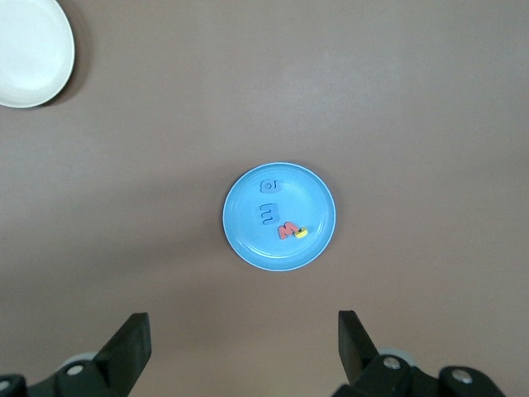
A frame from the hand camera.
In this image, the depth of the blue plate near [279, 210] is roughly 58.0 cm.
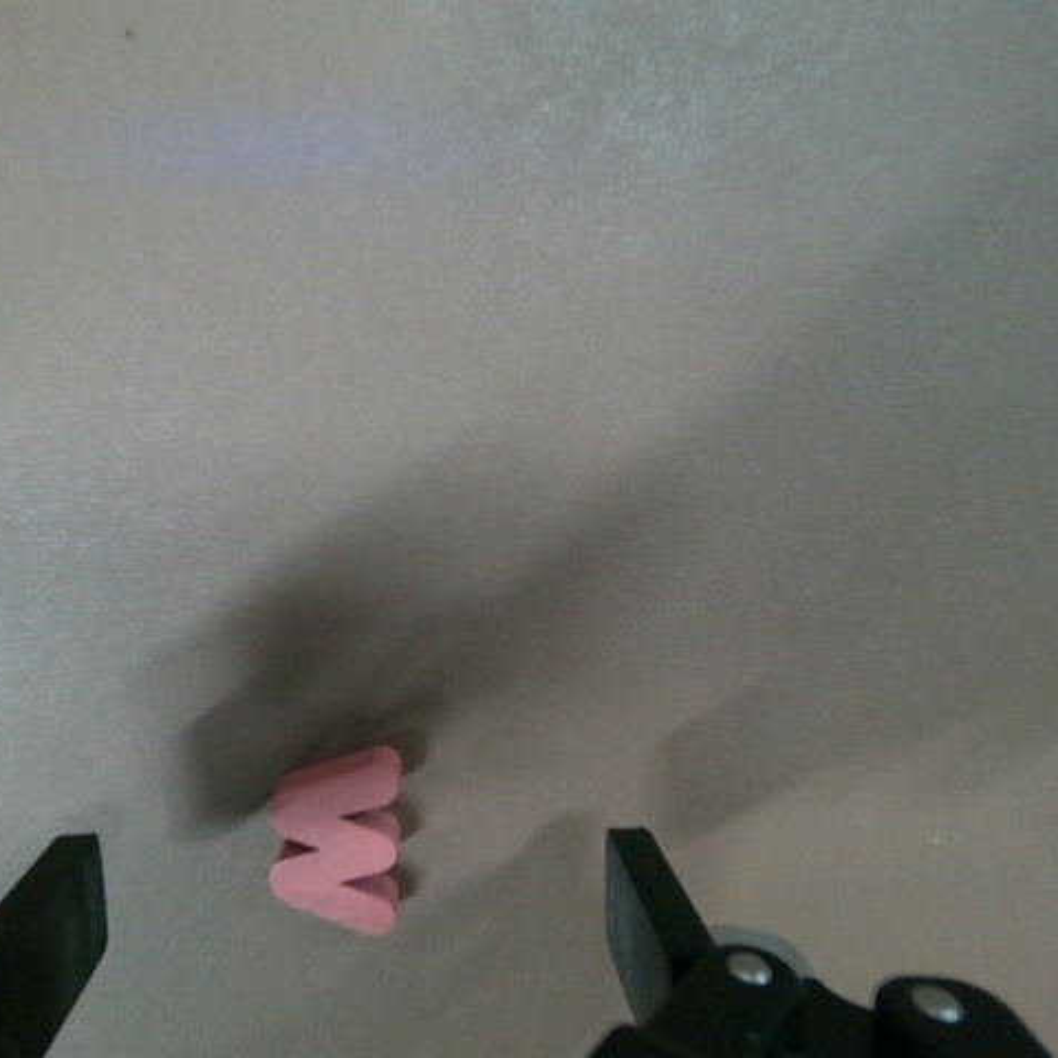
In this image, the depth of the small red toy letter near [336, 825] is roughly 15.6 cm.
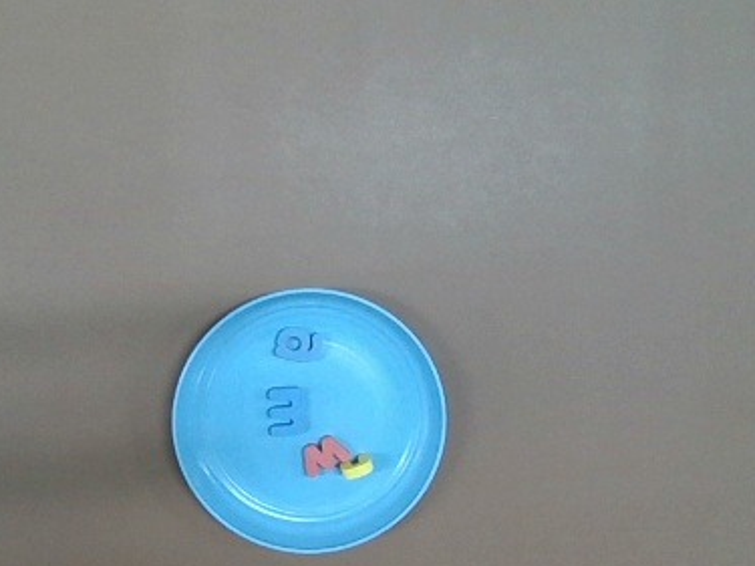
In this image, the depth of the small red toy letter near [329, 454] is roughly 58.8 cm.
